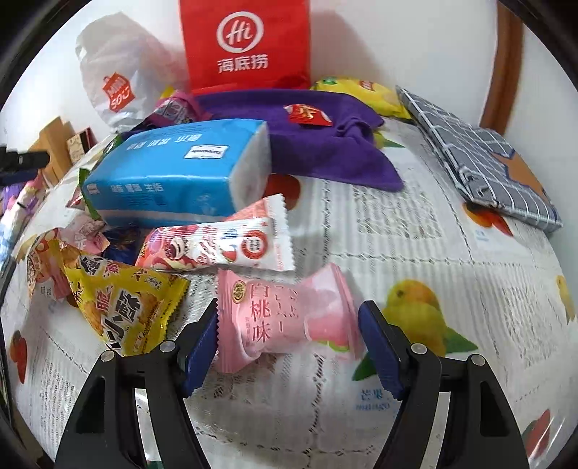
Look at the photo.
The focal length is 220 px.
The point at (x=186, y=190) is 0.043 m above the tabletop.
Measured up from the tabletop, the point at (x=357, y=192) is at 0.000 m.
